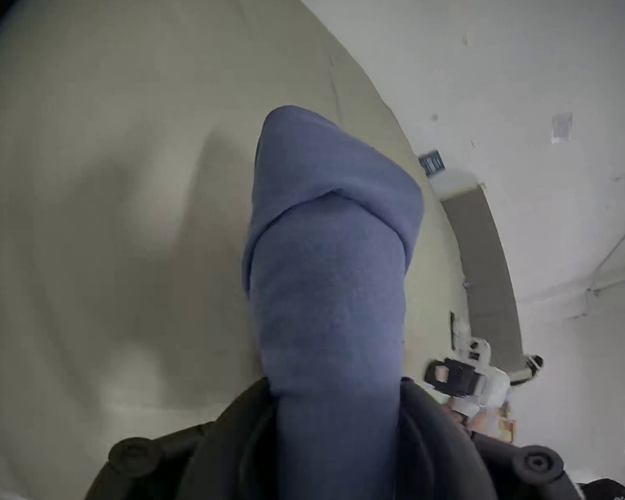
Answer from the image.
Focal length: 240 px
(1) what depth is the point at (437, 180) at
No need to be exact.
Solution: 135 centimetres
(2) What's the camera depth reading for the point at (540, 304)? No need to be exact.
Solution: 344 centimetres
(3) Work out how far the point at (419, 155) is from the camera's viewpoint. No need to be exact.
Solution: 120 centimetres
